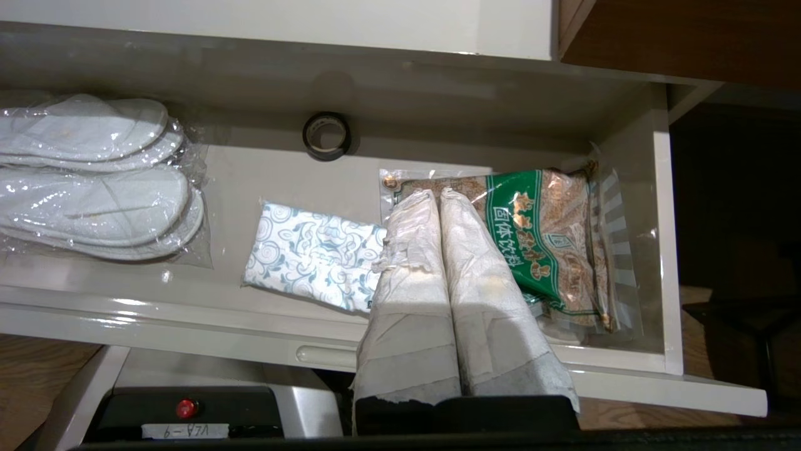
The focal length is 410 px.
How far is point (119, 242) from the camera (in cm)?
48.2
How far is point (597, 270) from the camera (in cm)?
44.5
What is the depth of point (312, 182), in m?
0.534
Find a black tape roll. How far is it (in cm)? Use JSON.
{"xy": [327, 134], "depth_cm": 53.8}
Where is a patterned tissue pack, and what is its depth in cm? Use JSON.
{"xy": [313, 254], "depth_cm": 47.1}
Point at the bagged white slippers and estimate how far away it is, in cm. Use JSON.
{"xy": [94, 180], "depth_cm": 49.8}
